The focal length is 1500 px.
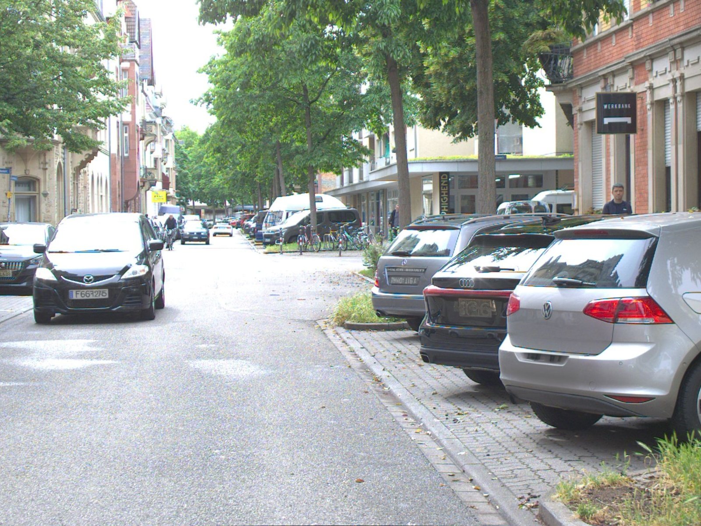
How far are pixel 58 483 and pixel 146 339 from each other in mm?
10139

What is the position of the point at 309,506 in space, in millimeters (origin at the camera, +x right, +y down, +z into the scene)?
(-222, 1293, 8044)

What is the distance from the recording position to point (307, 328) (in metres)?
19.9

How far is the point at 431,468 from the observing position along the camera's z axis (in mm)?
9215

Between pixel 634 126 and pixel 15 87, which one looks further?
pixel 15 87

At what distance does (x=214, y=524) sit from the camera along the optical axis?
753cm

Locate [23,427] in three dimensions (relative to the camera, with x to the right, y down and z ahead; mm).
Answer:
(-2416, 1206, 11042)

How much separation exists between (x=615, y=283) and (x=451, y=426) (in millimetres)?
2349

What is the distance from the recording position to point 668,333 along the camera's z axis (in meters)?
8.83

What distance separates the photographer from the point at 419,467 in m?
9.25

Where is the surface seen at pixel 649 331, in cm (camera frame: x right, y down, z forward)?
(175, 40, 882)

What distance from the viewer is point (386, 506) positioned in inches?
314

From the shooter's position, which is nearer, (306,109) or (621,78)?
(621,78)

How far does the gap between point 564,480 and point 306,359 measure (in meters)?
7.63

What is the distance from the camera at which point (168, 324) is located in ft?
68.9

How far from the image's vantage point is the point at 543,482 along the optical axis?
28.3 ft

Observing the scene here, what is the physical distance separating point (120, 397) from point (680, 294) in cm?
561

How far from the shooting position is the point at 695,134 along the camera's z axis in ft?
86.0

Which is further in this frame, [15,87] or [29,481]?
[15,87]

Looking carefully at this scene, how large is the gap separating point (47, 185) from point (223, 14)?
85.8 feet

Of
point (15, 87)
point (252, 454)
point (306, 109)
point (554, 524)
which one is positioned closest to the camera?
point (554, 524)

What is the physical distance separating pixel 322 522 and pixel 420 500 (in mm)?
788

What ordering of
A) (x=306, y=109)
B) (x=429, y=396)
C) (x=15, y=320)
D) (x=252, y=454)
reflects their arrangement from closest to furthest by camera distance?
(x=252, y=454)
(x=429, y=396)
(x=15, y=320)
(x=306, y=109)
